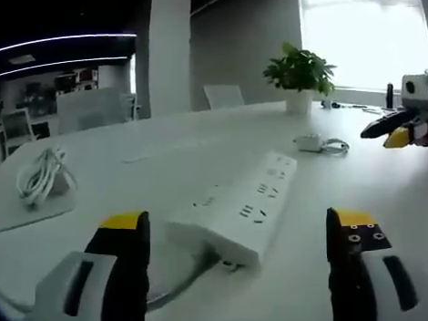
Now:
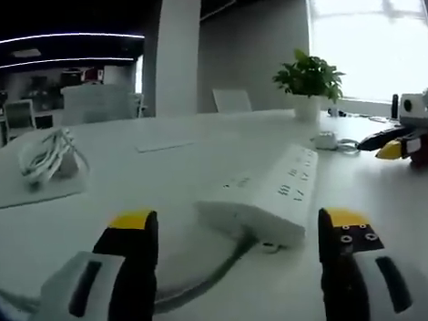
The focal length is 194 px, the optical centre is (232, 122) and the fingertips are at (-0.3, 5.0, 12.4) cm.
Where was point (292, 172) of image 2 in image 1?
[261, 188]
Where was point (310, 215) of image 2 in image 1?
[277, 232]
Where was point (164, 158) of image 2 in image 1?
[147, 168]
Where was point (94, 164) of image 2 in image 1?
[84, 179]
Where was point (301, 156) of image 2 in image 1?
[277, 167]
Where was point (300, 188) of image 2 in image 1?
[264, 207]
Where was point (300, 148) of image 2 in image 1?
[278, 156]
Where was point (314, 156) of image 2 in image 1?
[293, 164]
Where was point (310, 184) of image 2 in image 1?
[280, 200]
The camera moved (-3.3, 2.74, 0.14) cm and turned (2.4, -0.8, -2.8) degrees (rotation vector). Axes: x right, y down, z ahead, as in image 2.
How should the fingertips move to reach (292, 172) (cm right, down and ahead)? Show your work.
Same point in image 1: (261, 188)
Lens distortion: too large to triangulate
Estimated depth ≈ 19.1 cm
Right of the camera ≈ 6.3 cm
Down from the camera ≈ 5.3 cm
From the fingertips = (right, down, depth) − fingertips = (6.3, 5.3, 19.1) − (-0.3, 5.0, 12.4) = (6.6, 0.3, 6.7) cm
Would closing now pinch that exact spot? no
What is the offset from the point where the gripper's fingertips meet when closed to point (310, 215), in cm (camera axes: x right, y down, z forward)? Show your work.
Same point in image 1: (277, 232)
Lens distortion: too large to triangulate
Estimated depth ≈ 15.6 cm
Right of the camera ≈ 7.3 cm
Down from the camera ≈ 8.8 cm
From the fingertips = (right, down, depth) − fingertips = (7.3, 8.8, 15.6) − (-0.3, 5.0, 12.4) = (7.6, 3.8, 3.2) cm
Would closing now pinch that exact spot? no
